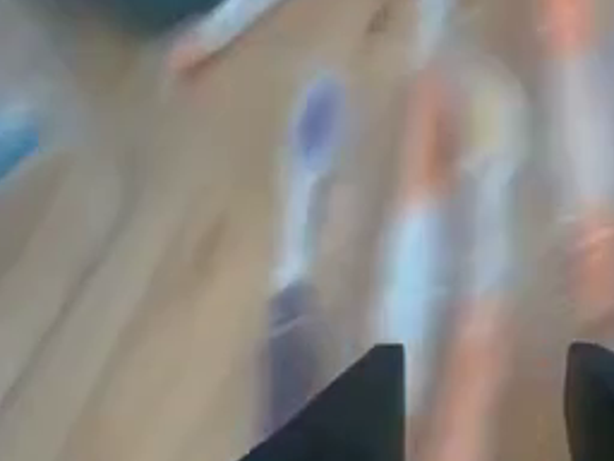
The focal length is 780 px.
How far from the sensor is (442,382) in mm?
182

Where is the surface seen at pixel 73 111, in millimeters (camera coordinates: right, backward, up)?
(-70, -253, 37)

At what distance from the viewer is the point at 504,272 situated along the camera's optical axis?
0.191 meters

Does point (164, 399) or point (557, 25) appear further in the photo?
point (557, 25)

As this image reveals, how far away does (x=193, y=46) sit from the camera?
25.0 centimetres

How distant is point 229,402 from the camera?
194 mm

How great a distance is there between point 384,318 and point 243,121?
78 millimetres

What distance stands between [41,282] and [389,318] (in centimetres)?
9.7

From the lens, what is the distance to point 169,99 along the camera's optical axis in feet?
0.807

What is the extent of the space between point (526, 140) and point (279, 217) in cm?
7.1

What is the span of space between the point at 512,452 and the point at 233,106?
130 millimetres

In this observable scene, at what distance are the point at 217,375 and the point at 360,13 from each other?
121 mm

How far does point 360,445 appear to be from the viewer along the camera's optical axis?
2.83 inches

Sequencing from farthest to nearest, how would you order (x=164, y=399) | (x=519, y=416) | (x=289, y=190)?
1. (x=289, y=190)
2. (x=164, y=399)
3. (x=519, y=416)

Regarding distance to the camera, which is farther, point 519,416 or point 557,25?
point 557,25

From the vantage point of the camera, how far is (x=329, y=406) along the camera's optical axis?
8.2cm

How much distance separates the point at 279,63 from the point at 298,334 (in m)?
0.090

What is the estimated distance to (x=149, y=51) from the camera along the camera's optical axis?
0.257m

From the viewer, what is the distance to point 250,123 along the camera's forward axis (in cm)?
23.4

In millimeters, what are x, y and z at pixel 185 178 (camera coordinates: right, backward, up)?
(-33, -230, 15)

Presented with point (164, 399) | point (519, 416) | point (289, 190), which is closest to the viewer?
point (519, 416)

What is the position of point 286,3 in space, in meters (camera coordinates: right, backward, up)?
(-0.005, -0.255, 0.073)

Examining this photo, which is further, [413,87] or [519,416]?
[413,87]
